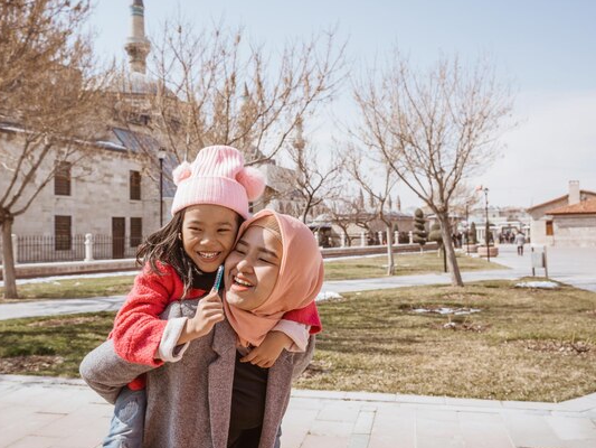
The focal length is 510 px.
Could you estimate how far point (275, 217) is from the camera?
163 cm

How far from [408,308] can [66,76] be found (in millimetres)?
10038

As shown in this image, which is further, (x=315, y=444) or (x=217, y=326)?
(x=315, y=444)

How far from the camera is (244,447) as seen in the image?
1.89 meters

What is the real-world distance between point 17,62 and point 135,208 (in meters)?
27.0

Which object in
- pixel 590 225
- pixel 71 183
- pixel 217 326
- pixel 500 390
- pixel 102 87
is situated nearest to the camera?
pixel 217 326

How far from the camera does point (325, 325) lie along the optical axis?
378 inches

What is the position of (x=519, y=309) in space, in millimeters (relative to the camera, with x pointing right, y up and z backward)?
(4890, -1891, -11308)

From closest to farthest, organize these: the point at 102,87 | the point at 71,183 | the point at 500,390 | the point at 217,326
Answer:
the point at 217,326, the point at 500,390, the point at 102,87, the point at 71,183

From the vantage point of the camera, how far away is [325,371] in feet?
20.6

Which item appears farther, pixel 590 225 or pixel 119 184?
pixel 590 225

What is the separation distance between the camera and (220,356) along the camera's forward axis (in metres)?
1.64

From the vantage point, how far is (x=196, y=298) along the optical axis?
171 cm

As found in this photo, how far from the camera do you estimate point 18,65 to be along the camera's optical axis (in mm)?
8966

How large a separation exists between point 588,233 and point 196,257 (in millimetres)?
56850

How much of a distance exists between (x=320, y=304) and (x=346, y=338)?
4.39 meters

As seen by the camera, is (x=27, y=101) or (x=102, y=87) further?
(x=102, y=87)

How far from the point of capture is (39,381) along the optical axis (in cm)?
569

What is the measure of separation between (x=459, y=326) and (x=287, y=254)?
8.52 meters

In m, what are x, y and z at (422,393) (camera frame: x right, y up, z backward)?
(1.30, -1.77, -5.33)

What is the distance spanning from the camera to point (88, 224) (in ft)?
103

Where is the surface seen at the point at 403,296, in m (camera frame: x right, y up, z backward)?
(2.88, -1.98, -13.94)

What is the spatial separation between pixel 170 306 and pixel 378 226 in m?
67.7
